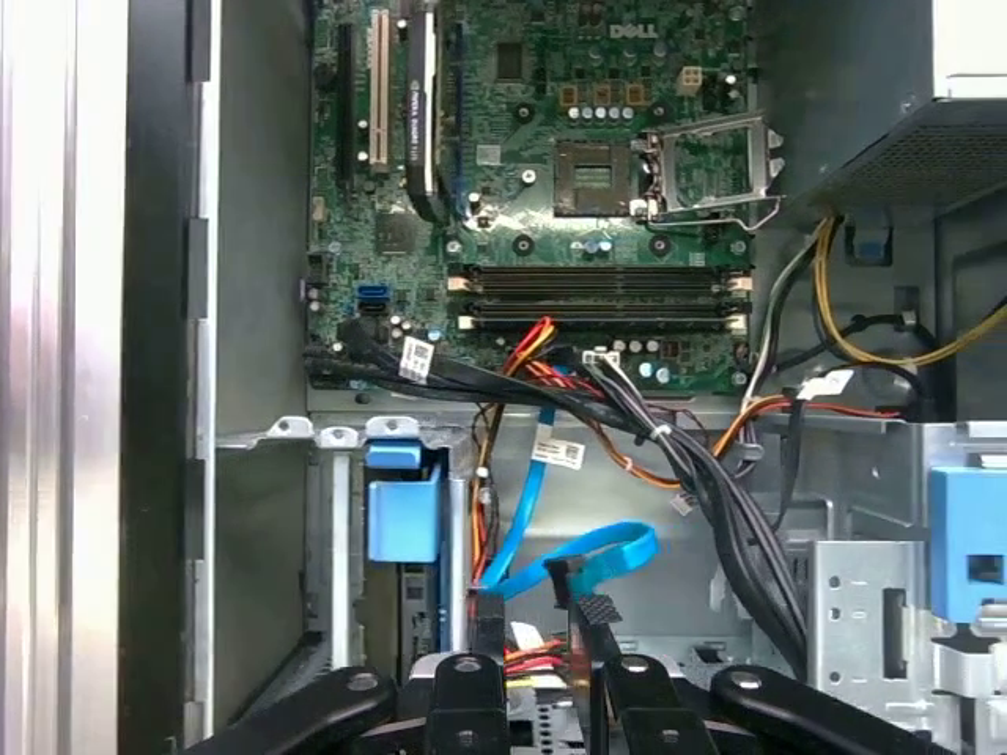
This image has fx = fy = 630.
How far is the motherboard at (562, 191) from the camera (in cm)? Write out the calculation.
Real size ≈ 24.4 cm
Opposite edges: (311, 182), (764, 199)
Size in the image = √((764 − 311)² + (199 − 182)²) = 453 px
Distance from the camera = focal length × real size ÷ size in the image = 630 × 24.4 ÷ 453 = 33.9 cm
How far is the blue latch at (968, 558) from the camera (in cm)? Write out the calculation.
Real size ≈ 4.6 cm
Opposite edges: (968, 469), (968, 622)
Size in the image = 622 − 469 = 153 px
Distance from the camera = focal length × real size ÷ size in the image = 630 × 4.6 ÷ 153 = 18.9 cm
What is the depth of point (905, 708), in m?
0.194
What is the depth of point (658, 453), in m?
0.354
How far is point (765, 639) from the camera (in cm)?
32.5
